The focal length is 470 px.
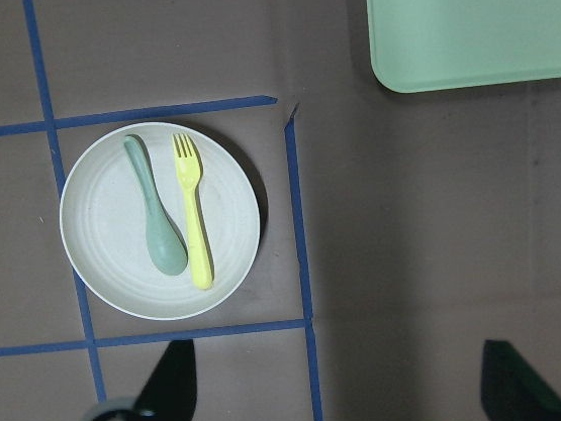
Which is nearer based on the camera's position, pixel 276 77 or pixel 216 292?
pixel 276 77

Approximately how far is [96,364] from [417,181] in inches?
15.67

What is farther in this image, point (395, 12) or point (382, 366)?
point (382, 366)

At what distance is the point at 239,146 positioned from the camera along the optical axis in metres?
0.475

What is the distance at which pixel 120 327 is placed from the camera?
1.686 feet

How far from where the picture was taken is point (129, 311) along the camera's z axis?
0.496 meters

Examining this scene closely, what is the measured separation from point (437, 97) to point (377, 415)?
0.348 metres

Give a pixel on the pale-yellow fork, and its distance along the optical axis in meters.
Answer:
[194,221], 0.477 meters

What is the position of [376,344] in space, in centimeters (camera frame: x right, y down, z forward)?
(10.3, 14.5, 50.6)

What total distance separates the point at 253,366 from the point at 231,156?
231 millimetres

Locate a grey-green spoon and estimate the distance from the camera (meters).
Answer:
[155,215], 0.481 meters

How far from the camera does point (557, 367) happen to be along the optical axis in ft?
1.657

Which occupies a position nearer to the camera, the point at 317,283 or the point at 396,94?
the point at 396,94

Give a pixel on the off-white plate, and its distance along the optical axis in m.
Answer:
(106,229), 0.491 m

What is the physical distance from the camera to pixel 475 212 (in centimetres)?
47.8

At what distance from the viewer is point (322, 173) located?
1.562 feet

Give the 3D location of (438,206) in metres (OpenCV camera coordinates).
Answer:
(0.162, -0.004, 0.478)

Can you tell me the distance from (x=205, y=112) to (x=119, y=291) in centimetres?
20.9

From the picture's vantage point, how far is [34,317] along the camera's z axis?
0.513 m

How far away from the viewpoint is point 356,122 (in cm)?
46.6
